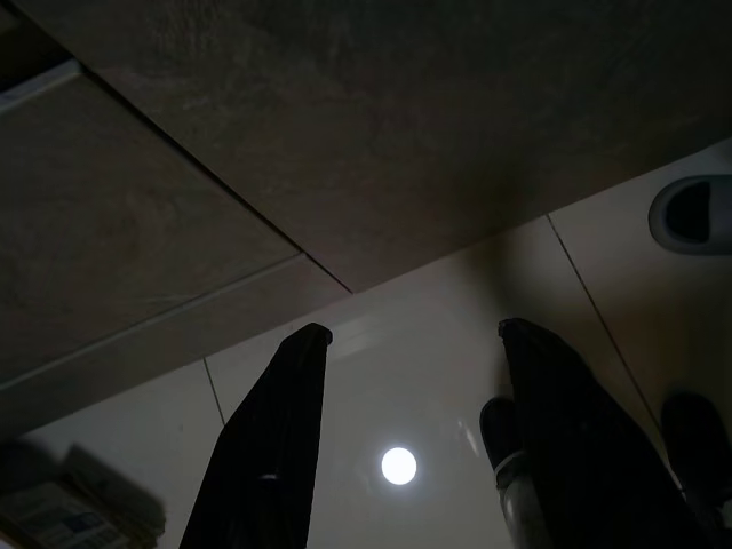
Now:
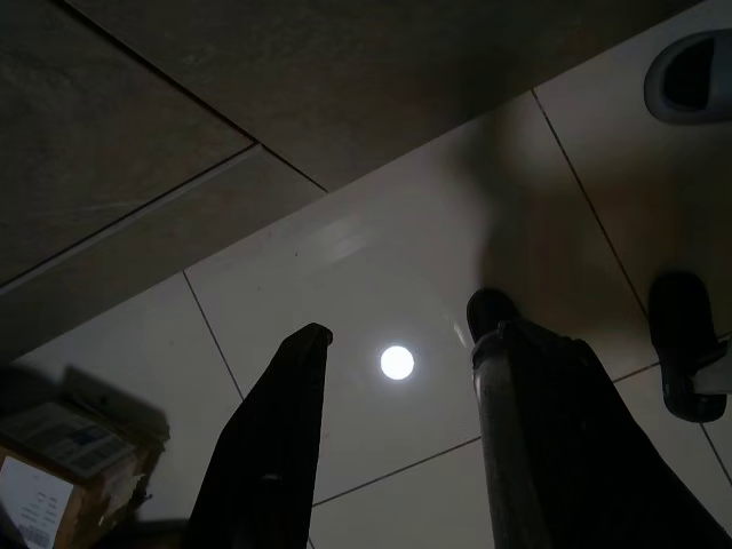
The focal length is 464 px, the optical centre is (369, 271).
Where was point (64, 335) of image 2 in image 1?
[76, 412]
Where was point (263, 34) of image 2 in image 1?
[331, 174]
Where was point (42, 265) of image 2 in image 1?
[88, 347]
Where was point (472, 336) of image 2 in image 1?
[485, 445]
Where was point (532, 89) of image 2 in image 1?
[547, 214]
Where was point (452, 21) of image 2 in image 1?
[483, 165]
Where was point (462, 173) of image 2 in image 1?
[480, 284]
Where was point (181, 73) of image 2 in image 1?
[258, 200]
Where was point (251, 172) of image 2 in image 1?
[291, 275]
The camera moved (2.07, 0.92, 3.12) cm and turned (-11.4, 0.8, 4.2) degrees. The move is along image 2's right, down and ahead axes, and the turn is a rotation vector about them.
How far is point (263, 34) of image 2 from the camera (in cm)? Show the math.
Same point in image 1: (331, 174)
Lens distortion: small
With the camera's turn undone = (331, 174) rotated by (11.4, -0.8, -4.2) degrees = (311, 76)
Shift in x = 311 - 263 = 48 px
Pixels from centre = 311 - 369 = -58 px
Depth = (focal length * move right - pixels from centre * move ahead) / shift = (464 * 2.07 - (-58) * 3.12) / 48 = (960.48 - (-180.96)) / 48 = 1141.44 / 48 = 23.8 cm
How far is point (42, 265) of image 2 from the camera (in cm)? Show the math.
Same point in image 1: (88, 347)
Lens distortion: small
With the camera's turn undone = (88, 347) rotated by (11.4, -0.8, -4.2) degrees = (87, 275)
Shift in x = 87 - 42 = 45 px
Pixels from centre = 87 - 369 = -282 px
Depth = (focal length * move right - pixels from centre * move ahead) / shift = (464 * 2.07 - (-282) * 3.12) / 45 = (960.48 - (-879.84)) / 45 = 1840.32 / 45 = 40.9 cm
